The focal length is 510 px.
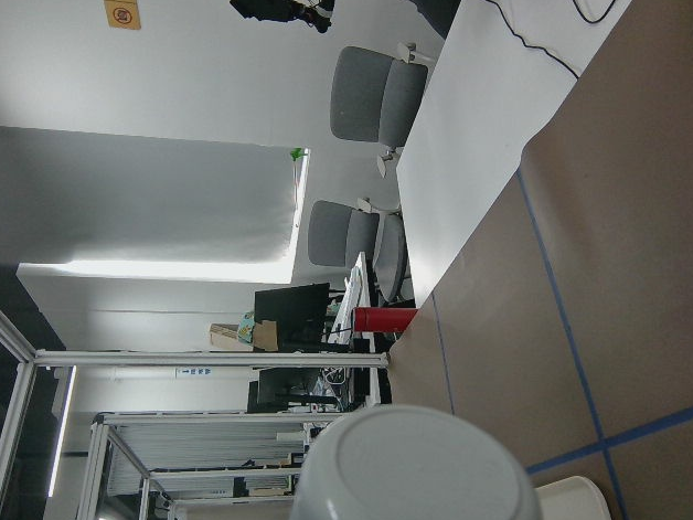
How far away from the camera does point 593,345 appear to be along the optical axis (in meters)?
0.587

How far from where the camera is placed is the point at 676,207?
478 millimetres

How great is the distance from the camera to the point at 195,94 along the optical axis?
2.948 m

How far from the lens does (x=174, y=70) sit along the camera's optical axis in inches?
110.12

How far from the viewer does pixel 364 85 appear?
7.919ft

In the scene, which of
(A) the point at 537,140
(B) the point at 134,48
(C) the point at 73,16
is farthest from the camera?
(B) the point at 134,48

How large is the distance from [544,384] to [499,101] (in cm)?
62.0

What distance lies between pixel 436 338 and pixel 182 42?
2.313 meters

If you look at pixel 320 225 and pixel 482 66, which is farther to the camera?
pixel 320 225

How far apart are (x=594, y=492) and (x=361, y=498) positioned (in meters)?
0.486

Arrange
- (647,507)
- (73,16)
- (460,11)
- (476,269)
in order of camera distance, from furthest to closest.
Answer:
(73,16), (460,11), (476,269), (647,507)

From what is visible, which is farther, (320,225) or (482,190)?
(320,225)

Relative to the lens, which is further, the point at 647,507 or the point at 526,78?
the point at 526,78

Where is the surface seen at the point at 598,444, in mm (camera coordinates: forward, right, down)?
(573, 283, 207)

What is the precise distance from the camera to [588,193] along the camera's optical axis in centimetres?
60.4

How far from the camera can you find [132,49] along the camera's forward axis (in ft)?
8.780

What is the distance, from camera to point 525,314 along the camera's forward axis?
734 millimetres

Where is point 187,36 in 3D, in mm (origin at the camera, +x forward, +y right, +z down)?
(2641, -828, -1158)

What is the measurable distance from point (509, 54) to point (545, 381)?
66.5 centimetres

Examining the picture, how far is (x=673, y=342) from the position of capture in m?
0.476

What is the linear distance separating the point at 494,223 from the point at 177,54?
8.009ft

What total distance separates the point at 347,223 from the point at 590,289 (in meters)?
2.634

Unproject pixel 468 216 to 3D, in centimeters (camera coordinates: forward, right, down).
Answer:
(118.6, 28.3, -10.0)
